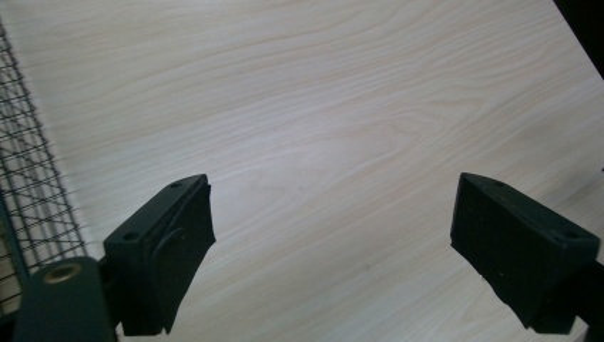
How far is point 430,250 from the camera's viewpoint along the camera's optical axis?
27.1 cm

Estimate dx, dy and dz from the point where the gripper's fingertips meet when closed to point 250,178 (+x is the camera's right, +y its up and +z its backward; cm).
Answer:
(-5.1, 0.1, -13.4)

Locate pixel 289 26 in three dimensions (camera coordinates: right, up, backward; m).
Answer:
(-0.012, 0.135, -0.287)

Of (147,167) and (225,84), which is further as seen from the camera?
(225,84)

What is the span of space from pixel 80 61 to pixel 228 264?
19.3 centimetres

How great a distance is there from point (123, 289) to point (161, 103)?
8.21 inches

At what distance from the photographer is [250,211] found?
242mm

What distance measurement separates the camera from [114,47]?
0.245 metres

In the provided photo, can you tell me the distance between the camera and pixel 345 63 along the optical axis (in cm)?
29.3

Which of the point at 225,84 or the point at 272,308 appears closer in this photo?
the point at 272,308

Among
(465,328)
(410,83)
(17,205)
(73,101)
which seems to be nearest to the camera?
(17,205)

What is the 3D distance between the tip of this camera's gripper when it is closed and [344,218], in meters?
0.151

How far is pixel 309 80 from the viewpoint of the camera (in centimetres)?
28.0

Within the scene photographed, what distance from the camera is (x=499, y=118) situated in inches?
12.69

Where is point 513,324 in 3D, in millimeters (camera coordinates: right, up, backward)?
(188, -136, -273)

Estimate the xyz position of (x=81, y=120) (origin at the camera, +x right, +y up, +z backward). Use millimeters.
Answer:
(-164, 38, -228)

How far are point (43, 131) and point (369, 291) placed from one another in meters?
0.273

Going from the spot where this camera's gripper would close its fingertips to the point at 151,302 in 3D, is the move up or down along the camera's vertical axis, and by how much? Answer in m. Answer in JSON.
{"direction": "down", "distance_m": 0.022}

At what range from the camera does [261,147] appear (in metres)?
0.256

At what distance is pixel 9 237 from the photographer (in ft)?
0.651

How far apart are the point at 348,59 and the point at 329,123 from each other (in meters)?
0.070

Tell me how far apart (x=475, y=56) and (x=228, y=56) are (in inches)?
10.28

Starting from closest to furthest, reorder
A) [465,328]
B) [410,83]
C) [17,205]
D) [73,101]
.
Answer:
1. [17,205]
2. [73,101]
3. [465,328]
4. [410,83]

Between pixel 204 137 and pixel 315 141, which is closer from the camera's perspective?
pixel 204 137

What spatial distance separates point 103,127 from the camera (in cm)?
23.0

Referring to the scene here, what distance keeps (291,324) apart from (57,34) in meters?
0.284

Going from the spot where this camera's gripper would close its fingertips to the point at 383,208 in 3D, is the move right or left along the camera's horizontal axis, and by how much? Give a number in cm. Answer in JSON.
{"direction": "right", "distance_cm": 6.1}
